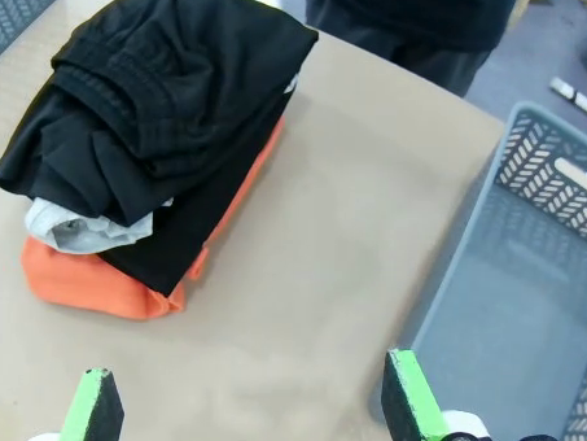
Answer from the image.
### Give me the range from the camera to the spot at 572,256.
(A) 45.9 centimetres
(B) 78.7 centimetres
(A)

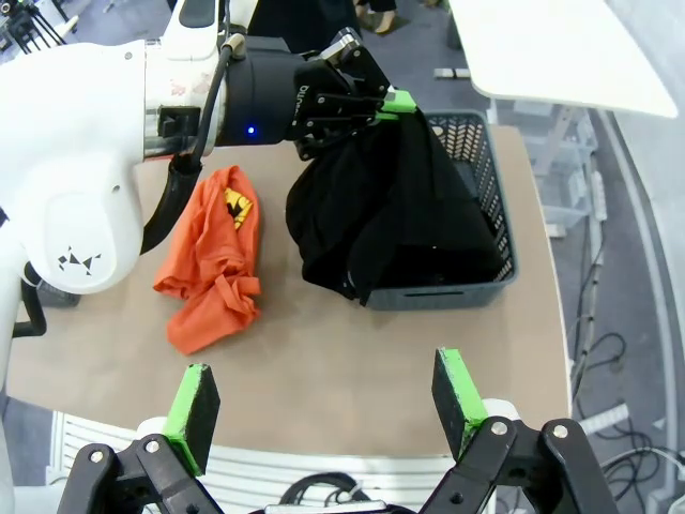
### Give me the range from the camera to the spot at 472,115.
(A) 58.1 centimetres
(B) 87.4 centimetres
(A)

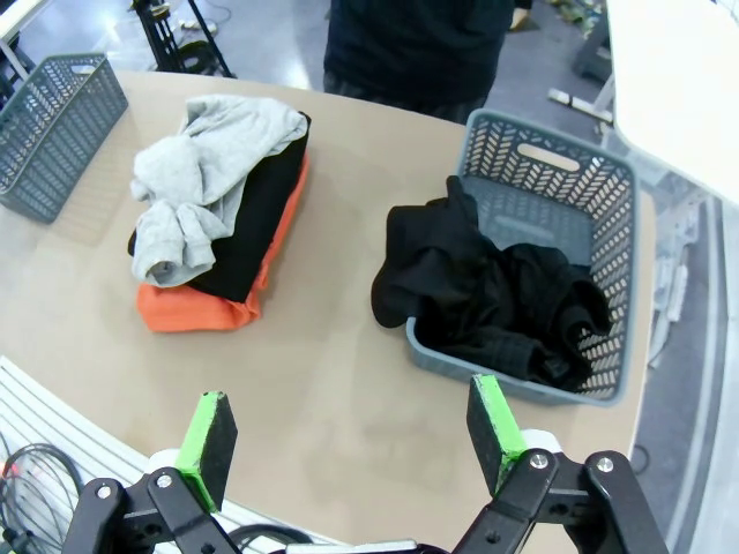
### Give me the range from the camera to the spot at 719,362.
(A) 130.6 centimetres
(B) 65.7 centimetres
(A)

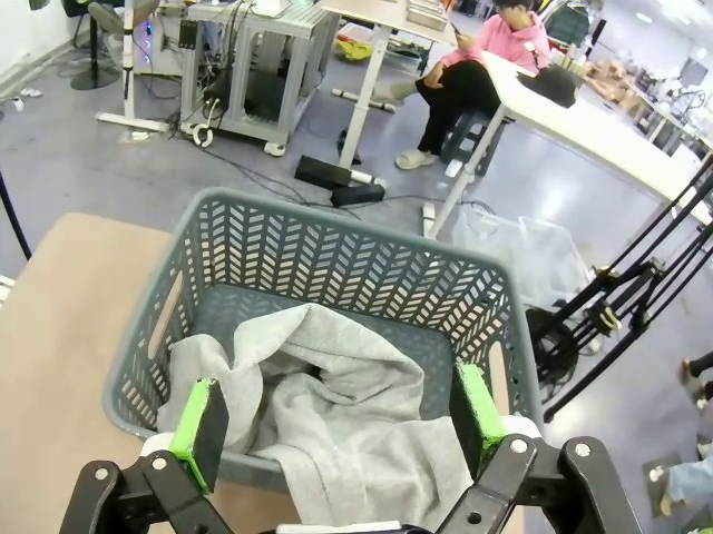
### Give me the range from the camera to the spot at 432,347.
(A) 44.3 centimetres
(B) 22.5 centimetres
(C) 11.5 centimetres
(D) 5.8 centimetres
(A)

